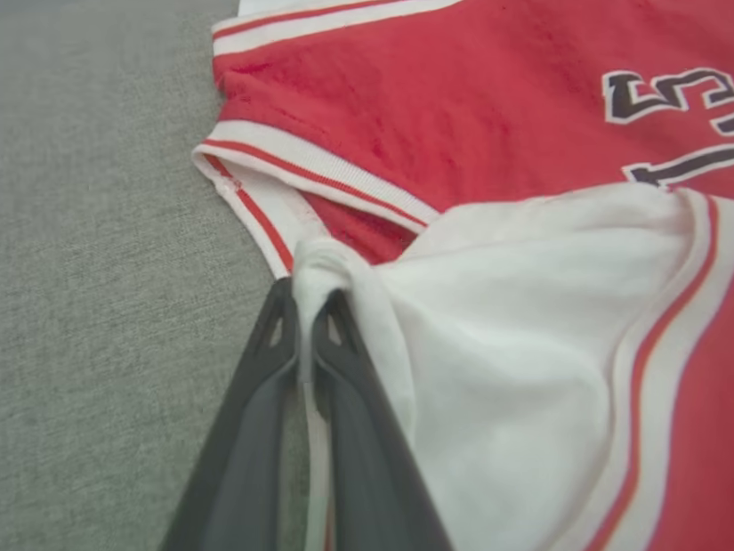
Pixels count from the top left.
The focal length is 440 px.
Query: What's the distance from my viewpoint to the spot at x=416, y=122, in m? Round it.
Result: 0.16
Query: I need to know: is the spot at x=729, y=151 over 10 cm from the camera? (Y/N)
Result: Y
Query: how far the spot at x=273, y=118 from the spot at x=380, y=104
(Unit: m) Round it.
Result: 0.04
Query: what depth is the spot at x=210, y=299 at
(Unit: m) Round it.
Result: 0.13
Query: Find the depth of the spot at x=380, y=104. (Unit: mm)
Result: 163
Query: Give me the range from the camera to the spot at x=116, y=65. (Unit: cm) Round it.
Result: 18
